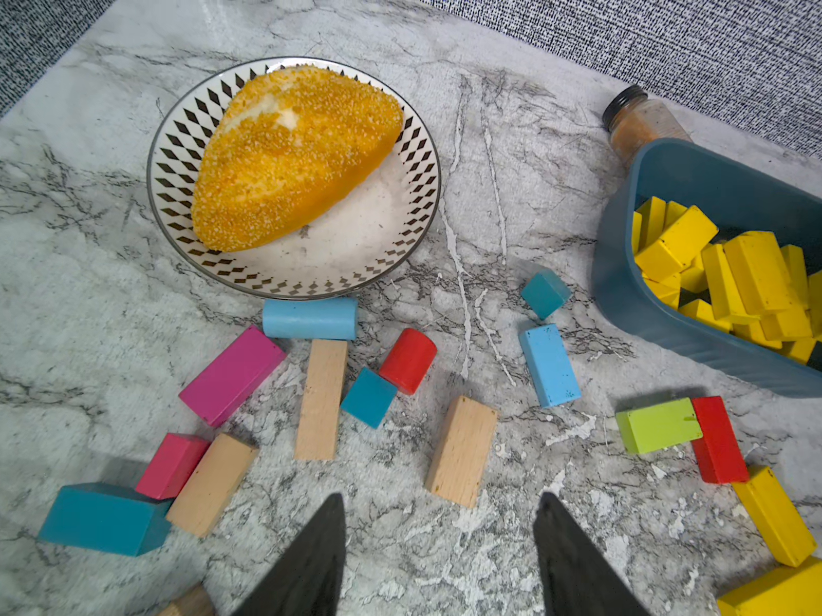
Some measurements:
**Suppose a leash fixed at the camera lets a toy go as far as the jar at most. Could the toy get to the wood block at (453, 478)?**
yes

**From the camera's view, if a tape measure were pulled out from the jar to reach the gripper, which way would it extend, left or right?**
left

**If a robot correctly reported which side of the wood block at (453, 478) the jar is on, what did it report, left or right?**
right

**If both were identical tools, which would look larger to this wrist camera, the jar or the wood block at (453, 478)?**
the wood block

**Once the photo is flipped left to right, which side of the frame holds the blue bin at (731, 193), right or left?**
left

